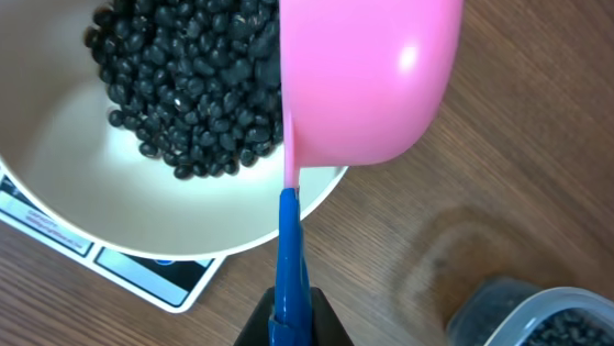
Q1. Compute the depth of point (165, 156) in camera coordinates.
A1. It's 20.8 centimetres away.

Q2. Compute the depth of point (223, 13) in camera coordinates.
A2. It's 18.7 centimetres away.

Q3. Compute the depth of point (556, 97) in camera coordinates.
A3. It's 28.5 centimetres away.

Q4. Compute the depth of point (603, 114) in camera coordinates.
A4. It's 29.3 centimetres away.

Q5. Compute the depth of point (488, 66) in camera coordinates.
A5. It's 27.3 centimetres away.

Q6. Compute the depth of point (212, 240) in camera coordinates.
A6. It's 17.0 centimetres away.

